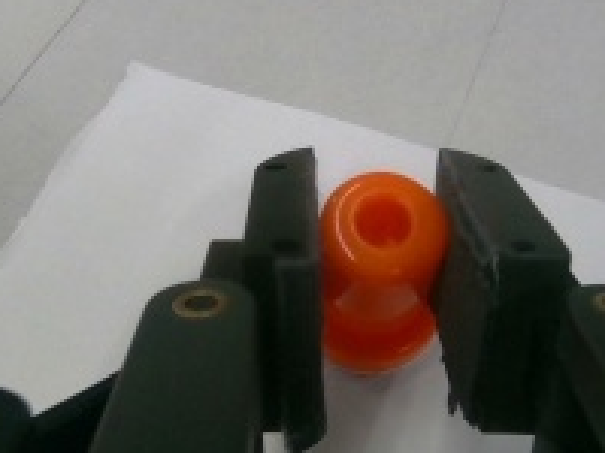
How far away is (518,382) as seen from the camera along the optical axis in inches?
3.22

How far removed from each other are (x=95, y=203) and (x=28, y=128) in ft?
0.081

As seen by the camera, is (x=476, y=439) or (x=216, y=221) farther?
(x=216, y=221)

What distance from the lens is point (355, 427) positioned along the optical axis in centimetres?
10.6

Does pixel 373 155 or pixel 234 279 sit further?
pixel 373 155

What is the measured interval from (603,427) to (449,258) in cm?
3.7

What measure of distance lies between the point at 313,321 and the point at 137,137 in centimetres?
7.4

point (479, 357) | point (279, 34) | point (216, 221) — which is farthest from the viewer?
point (279, 34)

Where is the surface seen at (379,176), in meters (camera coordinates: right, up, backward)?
(0.012, 0.007, -0.100)

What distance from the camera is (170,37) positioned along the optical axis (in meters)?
0.151

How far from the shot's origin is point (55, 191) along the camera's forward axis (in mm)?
130

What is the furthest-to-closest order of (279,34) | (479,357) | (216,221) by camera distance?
(279,34) → (216,221) → (479,357)

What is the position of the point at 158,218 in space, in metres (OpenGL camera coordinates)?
(-0.027, 0.001, -0.127)

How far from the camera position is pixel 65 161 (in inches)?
5.26

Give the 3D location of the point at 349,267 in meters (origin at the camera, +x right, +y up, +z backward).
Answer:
(0.007, -0.006, -0.095)

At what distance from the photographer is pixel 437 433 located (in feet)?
0.344

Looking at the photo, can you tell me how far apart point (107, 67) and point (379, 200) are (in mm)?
78

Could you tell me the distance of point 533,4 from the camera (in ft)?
0.510

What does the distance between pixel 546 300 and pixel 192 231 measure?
69 mm

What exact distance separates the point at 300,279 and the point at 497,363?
0.090 feet

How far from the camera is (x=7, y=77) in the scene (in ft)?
0.477

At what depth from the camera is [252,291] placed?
0.079m

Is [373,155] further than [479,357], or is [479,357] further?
[373,155]
